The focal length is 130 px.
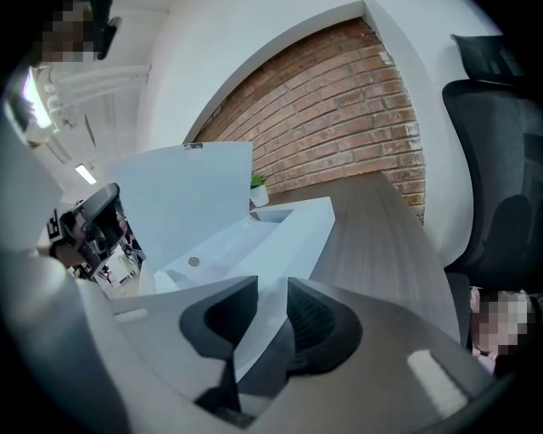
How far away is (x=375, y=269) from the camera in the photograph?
130 mm

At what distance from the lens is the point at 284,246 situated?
147mm

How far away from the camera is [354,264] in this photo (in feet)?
0.502

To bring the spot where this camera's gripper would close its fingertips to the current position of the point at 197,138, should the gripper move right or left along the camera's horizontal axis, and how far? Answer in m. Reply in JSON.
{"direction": "left", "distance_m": 0.665}

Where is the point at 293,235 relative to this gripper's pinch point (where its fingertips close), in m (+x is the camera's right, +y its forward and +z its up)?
(0.032, 0.053, 0.027)

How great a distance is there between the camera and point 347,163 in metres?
0.493

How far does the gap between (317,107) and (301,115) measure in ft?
0.271

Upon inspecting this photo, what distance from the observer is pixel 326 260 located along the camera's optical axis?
184mm

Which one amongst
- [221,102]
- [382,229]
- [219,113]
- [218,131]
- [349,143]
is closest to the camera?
[382,229]

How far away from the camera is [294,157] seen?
24.01 inches

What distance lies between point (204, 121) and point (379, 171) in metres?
1.086

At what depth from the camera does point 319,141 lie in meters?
0.509

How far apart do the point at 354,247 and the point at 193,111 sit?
3.580 ft

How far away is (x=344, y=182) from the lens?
472mm

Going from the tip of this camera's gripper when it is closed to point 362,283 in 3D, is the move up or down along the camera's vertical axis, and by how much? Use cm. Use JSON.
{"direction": "down", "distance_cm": 3.0}

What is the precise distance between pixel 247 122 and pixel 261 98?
0.160 m

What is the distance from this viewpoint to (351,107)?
1.205ft

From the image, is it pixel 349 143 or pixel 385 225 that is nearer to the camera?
pixel 385 225

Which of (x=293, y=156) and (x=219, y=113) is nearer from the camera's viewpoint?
(x=293, y=156)

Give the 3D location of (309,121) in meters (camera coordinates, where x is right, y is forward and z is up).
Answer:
(0.160, 0.486, 0.422)

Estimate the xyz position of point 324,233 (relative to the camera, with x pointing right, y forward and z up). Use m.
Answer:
(0.088, 0.210, -0.032)

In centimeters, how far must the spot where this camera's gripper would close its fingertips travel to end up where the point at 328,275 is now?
10.2

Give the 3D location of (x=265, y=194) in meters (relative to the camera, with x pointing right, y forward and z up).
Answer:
(-0.043, 0.624, 0.102)

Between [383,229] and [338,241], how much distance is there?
84 millimetres

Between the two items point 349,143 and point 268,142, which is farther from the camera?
point 268,142

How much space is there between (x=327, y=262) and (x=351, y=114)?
56.8 centimetres

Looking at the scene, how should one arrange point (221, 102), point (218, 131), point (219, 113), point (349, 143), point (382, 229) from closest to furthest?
point (382, 229) < point (349, 143) < point (221, 102) < point (219, 113) < point (218, 131)
